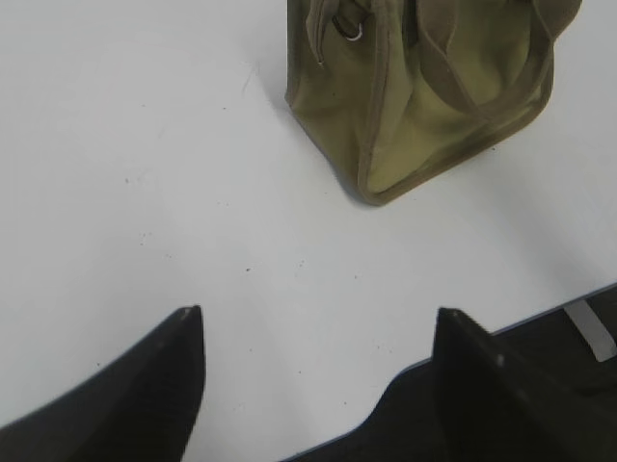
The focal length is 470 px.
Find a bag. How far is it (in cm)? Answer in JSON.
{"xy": [444, 105], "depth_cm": 37.7}
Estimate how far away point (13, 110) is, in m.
0.47
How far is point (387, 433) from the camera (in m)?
0.31
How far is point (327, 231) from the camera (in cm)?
39.7
